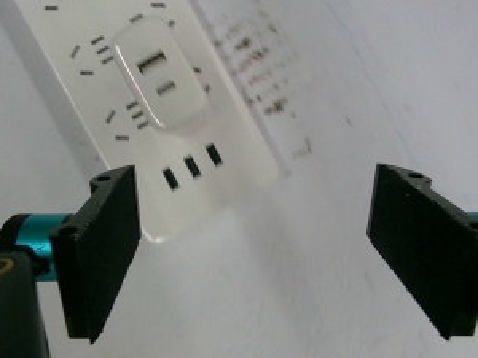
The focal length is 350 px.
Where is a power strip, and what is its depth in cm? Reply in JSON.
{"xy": [115, 27], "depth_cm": 19.5}
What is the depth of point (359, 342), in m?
0.23
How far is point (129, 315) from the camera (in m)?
0.23
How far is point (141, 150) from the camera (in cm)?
19.6
